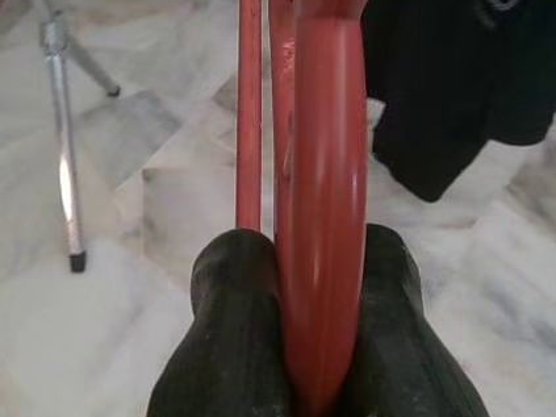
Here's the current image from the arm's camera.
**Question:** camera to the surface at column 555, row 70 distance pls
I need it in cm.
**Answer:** 60.0 cm

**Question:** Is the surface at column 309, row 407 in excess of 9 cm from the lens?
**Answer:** no

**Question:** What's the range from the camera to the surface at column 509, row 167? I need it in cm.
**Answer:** 109.7 cm

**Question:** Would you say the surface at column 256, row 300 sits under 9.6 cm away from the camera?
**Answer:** yes

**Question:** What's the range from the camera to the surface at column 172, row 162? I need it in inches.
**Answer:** 40.4 in

